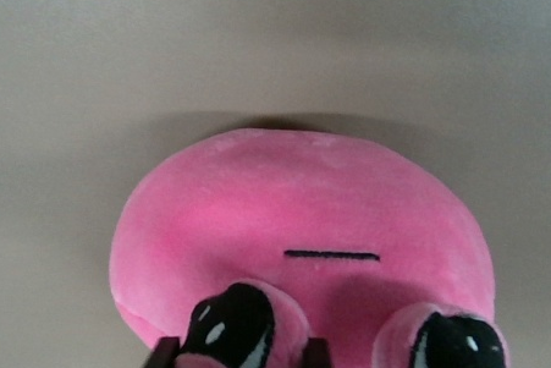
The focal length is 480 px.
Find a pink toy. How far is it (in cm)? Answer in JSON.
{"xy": [265, 240], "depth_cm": 17.8}
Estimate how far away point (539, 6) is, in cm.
25.7
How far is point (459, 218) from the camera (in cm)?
19.8
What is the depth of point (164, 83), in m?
0.27
